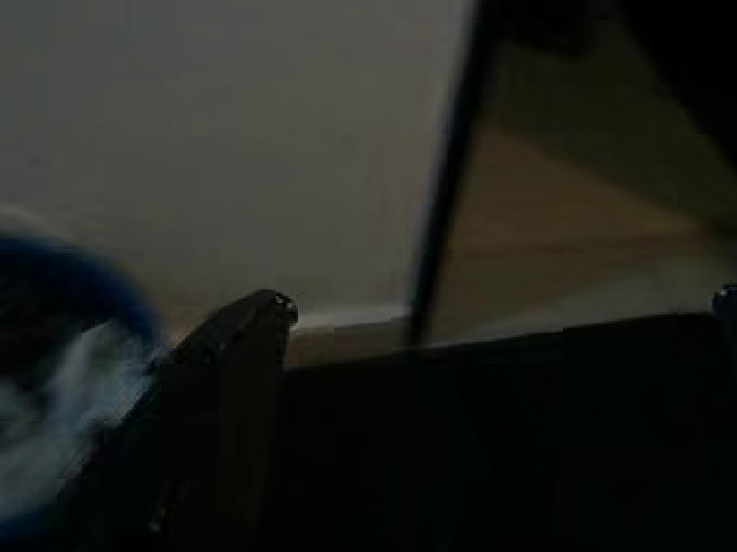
whats closer to the camera point [275, 242] or point [29, 327] Answer: Point [29, 327]
What's the camera's distance to point [456, 506]? (in cm) Answer: 92.5 cm
i need the depth for point [27, 370]
(in cm) Answer: 71.2 cm
Work out how far point [40, 207] is from the camera's viewpoint. (in cm) Answer: 76.3 cm
How long would a straight line from point [445, 104] to point [27, 370] be? (in cm) Answer: 47.1 cm
